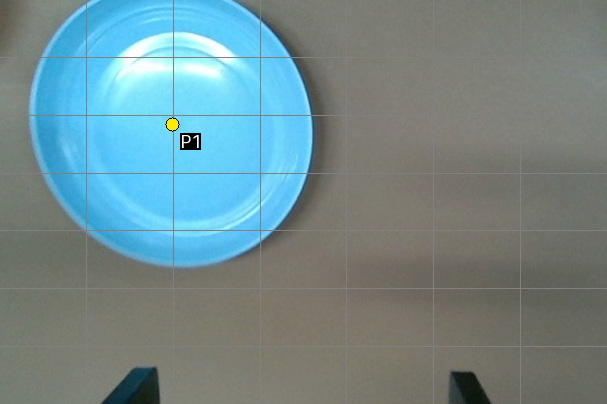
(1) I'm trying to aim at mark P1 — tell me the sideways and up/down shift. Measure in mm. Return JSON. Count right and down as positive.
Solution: {"right_mm": -111, "down_mm": -94}
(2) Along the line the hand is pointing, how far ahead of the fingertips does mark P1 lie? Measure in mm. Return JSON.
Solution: {"value_mm": 211}
